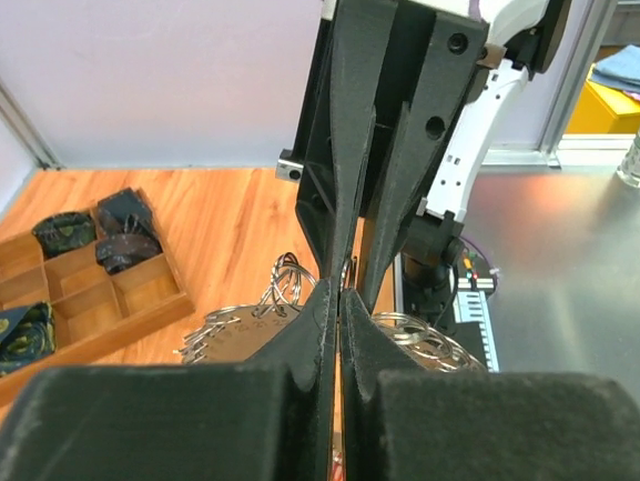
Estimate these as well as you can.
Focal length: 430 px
true distance pixel [148, 326] to pixel [638, 333]: 67.2 cm.
true distance pixel [337, 106] to pixel [58, 30]: 76.8 cm.
true distance pixel [550, 308] to pixel [281, 354]: 61.7 cm.
camera range to pixel [281, 354]: 8.5 cm.
pixel [638, 333] range from camera: 56.1 cm.
pixel [148, 326] distance to camera: 61.6 cm.
